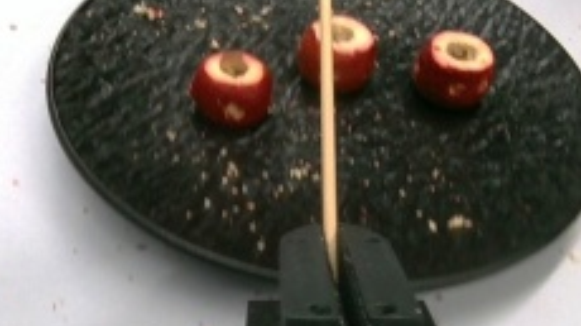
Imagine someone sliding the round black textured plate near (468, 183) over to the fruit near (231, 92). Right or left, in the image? left
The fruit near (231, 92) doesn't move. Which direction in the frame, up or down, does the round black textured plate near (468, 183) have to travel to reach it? up
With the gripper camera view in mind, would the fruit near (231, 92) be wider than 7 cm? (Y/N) N
